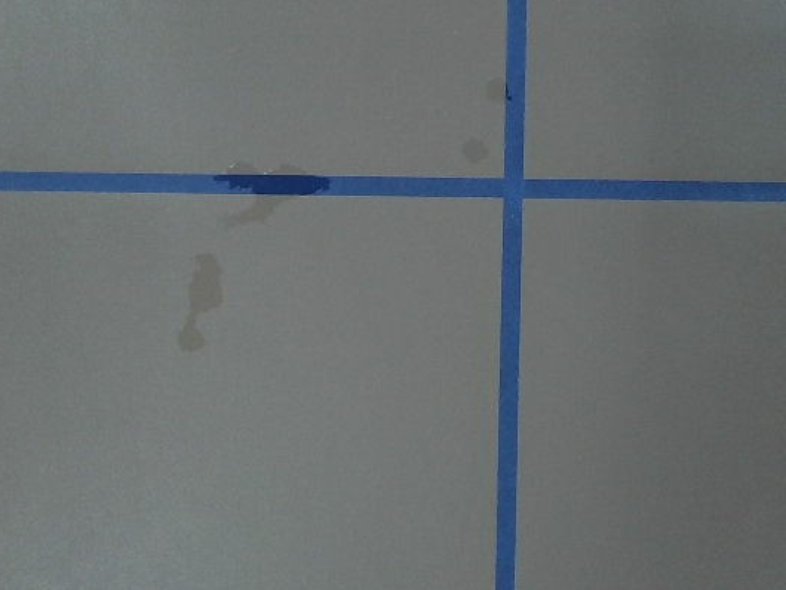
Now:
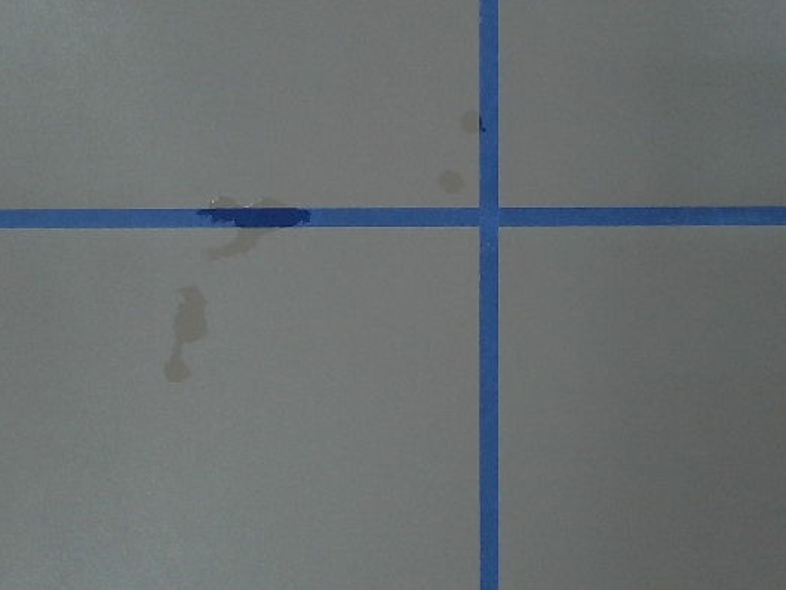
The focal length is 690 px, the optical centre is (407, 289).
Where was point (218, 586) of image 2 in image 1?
[230, 558]
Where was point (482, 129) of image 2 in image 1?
[508, 98]
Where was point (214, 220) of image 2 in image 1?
[231, 186]
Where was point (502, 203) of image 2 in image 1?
[526, 174]
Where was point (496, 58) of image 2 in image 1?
[523, 24]
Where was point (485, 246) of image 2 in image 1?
[509, 218]
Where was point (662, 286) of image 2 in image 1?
[688, 263]
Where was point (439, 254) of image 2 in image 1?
[461, 225]
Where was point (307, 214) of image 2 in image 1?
[327, 182]
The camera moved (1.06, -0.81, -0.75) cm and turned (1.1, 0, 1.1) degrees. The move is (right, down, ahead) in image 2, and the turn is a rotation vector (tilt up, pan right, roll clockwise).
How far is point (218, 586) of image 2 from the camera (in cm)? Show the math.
Match in image 1: (230, 558)
Lens distortion: small
Corrected for the turn = (230, 558) rotated by (-1.1, 0, -1.1) degrees = (234, 577)
Disparity in x = 234 - 218 = 16 px
Pixels from centre = 234 - 407 = -173 px
Depth = (focal length * move right - pixels from centre * move ahead) / disparity = (690 * 1.06 - (-173) * (-0.75)) / 16 = (731.4 - 129.75) / 16 = 601.65 / 16 = 37.6 cm
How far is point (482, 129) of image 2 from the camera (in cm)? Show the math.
Match in image 1: (508, 98)
Lens distortion: small
Corrected for the turn = (508, 98) rotated by (-1.1, 0, -1.1) degrees = (504, 110)
Disparity in x = 504 - 482 = 22 px
Pixels from centre = 504 - 407 = 97 px
Depth = (focal length * move right - pixels from centre * move ahead) / disparity = (690 * 1.06 - 97 * (-0.75)) / 22 = (731.4 - (-72.75)) / 22 = 804.15 / 22 = 36.6 cm
